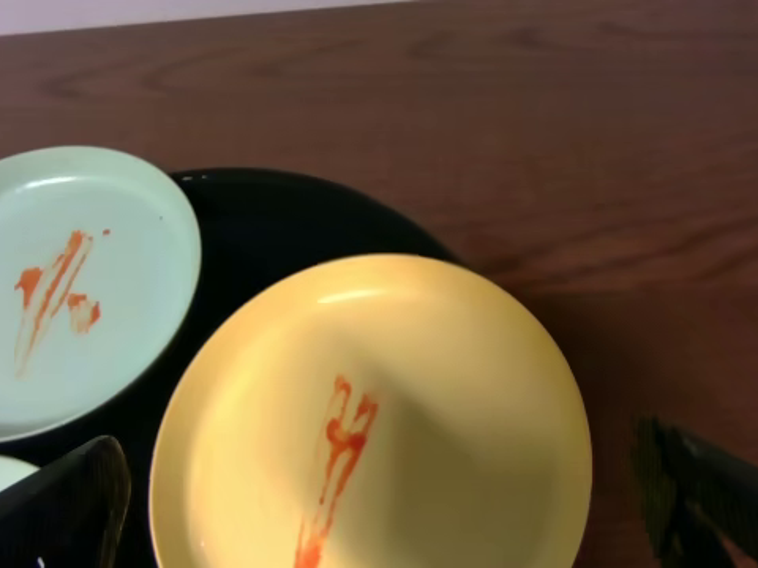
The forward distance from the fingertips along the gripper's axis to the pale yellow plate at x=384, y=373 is 5.3 in.
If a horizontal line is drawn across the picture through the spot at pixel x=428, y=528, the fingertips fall above it.
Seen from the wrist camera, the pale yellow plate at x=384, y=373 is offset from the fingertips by 0.4 in right.
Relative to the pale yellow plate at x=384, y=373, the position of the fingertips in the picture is lower.
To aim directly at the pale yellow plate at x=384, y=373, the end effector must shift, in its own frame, down.
